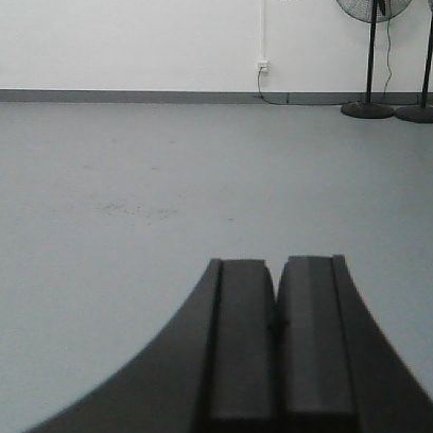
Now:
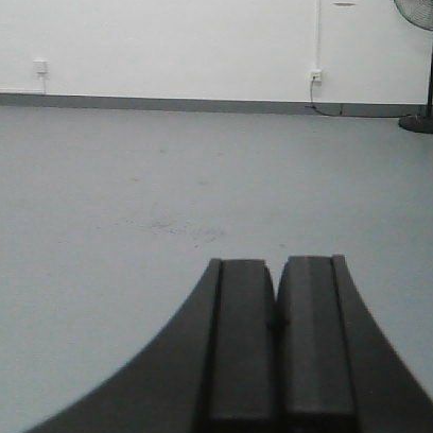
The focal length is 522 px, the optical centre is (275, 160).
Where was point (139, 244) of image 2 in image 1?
[96, 224]
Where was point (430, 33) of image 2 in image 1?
[367, 25]
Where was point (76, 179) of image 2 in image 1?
[30, 169]
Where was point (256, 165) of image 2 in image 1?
[206, 150]
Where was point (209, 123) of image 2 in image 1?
[160, 113]
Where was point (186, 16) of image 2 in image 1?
[134, 9]
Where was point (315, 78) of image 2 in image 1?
[262, 68]
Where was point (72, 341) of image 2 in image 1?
[37, 309]
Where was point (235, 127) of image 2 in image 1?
[185, 117]
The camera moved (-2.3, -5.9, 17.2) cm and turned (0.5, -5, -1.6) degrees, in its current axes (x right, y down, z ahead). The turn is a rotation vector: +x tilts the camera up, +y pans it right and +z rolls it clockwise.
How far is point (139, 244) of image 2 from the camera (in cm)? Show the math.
Match in image 1: (96, 224)
Lens distortion: small
Corrected for the turn = (96, 224) rotated by (-0.5, 5, 1.6) degrees = (144, 223)
Parallax in y = 223 - 244 = -21 px
Pixels from centre = 223 - 160 = 63 px
Depth = (focal length · move down - pixels from centre · move ahead) / parallax = (522 · (-5.9) - 63 · 17.2) / (-21) = (-3079.8 - 1083.6) / (-21) = -4163.4 / (-21) = 198.3 cm
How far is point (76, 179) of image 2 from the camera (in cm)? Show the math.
Match in image 1: (30, 169)
Lens distortion: small
Corrected for the turn = (30, 169) rotated by (-0.5, 5, 1.6) degrees = (83, 167)
Parallax in y = 167 - 179 = -12 px
Pixels from centre = 167 - 160 = 7 px
Depth = (focal length · move down - pixels from centre · move ahead) / parallax = (522 · (-5.9) - 7 · 17.2) / (-12) = (-3079.8 - 120.4) / (-12) = -3200.2 / (-12) = 266.7 cm
